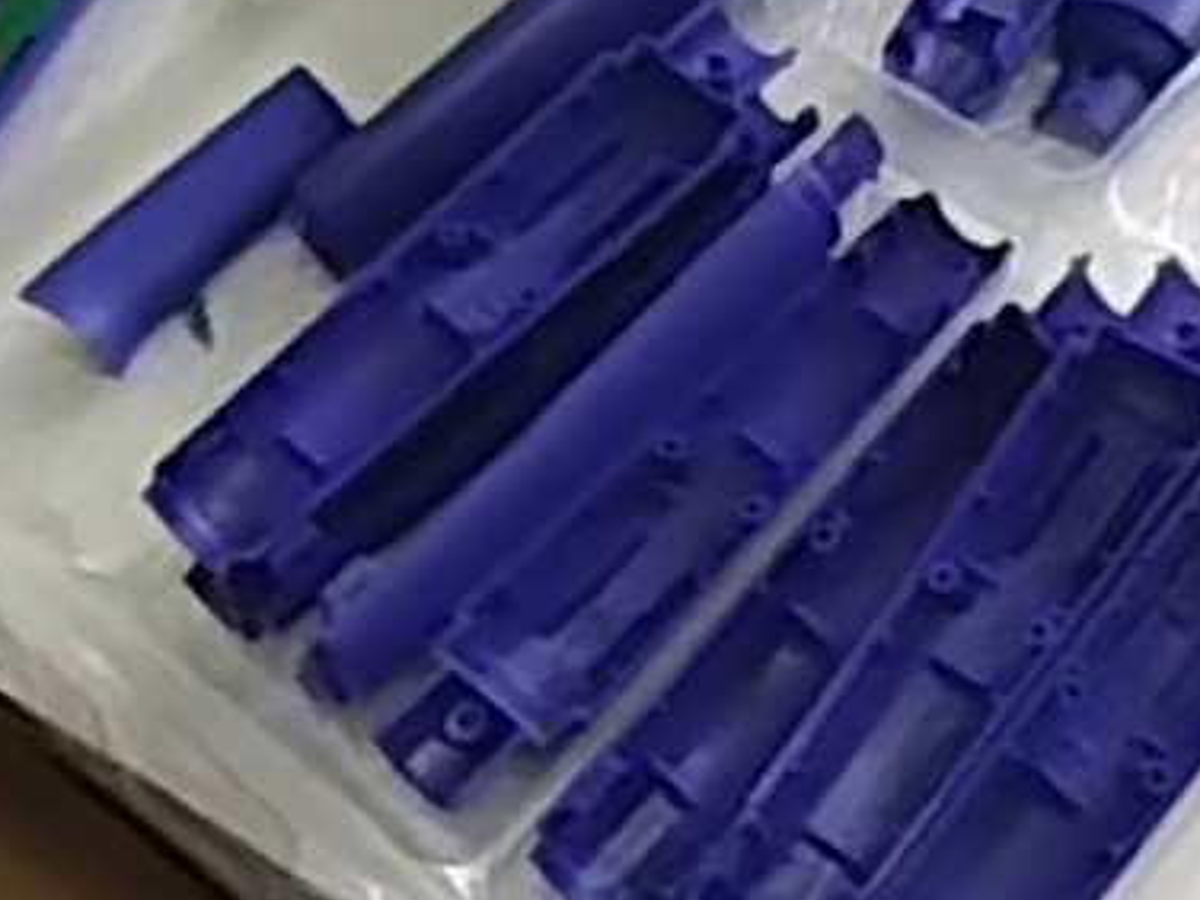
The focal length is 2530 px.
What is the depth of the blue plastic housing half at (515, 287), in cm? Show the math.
Opposite edges: (194, 588), (752, 46)
Physical size ≈ 17.2 cm
Size in the image = √((752 − 194)² + (588 − 46)²) = 778 px
Distance from the camera = focal length × physical size ÷ size in the image = 2530 × 17.2 ÷ 778 = 55.9 cm
